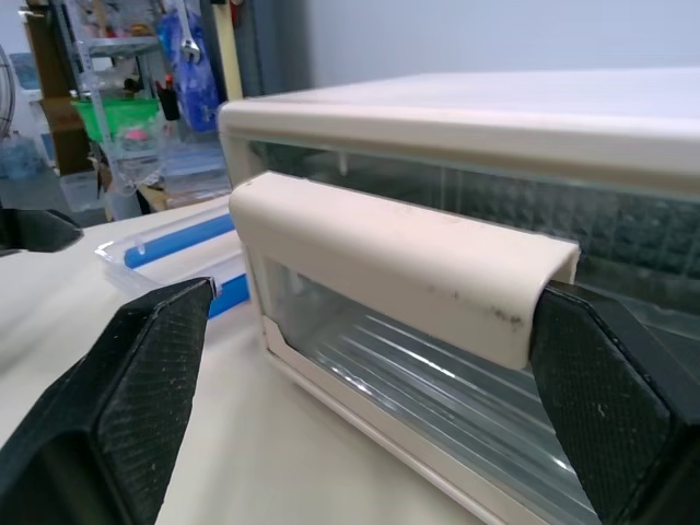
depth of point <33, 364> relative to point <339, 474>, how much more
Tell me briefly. Taking point <339, 474> as the reference, point <33, 364> is farther away by 5.1 inches.
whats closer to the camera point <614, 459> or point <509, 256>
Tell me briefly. Out of point <614, 459> and point <509, 256>, closest to the camera is point <614, 459>.
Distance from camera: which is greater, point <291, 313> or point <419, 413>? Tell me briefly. Between point <291, 313> and point <419, 413>, the one lying at greater depth is point <291, 313>.
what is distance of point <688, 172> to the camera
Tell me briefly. Looking through the camera, point <688, 172> is about 4.0 inches away.
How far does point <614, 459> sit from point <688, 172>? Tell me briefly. The direct distance between point <688, 172> and point <614, 459> works out to 3.0 inches.
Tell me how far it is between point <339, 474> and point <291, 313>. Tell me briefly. Point <291, 313> lies at a distance from point <339, 474> of about 3.8 inches.
